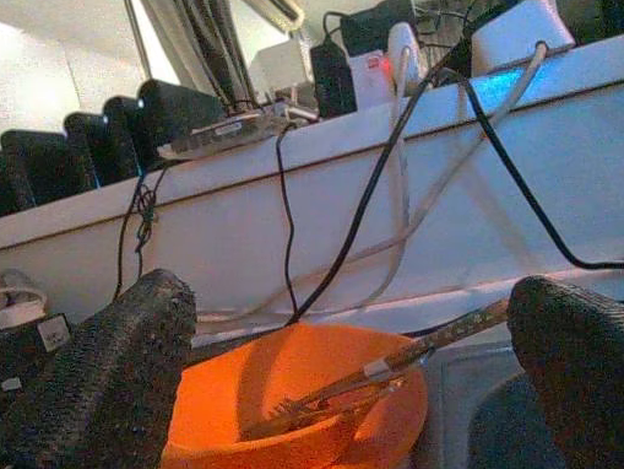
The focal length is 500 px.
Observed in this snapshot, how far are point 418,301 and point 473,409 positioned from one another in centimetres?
16.3

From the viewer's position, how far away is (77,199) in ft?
1.89

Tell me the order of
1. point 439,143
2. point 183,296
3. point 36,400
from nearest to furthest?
point 36,400, point 183,296, point 439,143

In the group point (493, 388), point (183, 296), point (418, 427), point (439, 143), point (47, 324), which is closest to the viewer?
point (183, 296)

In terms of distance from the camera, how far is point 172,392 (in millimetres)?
87

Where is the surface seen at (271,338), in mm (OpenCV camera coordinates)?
(-36, 91, 428)

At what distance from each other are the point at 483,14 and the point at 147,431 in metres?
0.47

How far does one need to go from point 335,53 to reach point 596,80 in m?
0.26

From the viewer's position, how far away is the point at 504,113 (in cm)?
43.3

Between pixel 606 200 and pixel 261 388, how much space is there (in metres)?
0.34

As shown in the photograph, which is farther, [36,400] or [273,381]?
[273,381]

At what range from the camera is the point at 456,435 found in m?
0.32

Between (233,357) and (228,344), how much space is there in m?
0.13

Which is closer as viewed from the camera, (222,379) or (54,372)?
(54,372)

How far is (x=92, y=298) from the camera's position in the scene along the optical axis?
612 millimetres

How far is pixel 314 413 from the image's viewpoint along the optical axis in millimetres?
324

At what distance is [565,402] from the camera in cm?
8.0

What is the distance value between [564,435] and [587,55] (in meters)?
0.43

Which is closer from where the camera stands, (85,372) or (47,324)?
(85,372)

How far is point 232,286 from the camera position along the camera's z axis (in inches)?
21.64

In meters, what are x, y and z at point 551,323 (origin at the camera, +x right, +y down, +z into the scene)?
(0.042, 0.016, 0.085)

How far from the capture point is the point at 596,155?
17.11 inches

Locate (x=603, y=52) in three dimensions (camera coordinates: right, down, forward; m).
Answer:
(0.244, -0.152, 0.415)
